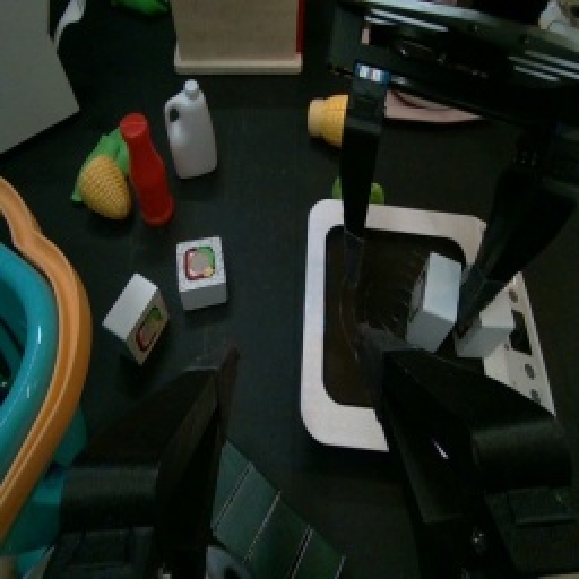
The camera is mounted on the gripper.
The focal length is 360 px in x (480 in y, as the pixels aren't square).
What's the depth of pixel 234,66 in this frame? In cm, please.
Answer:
42.0 cm.
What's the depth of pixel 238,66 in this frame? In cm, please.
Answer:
42.0 cm.
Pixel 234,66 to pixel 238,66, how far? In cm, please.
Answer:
0.5 cm.
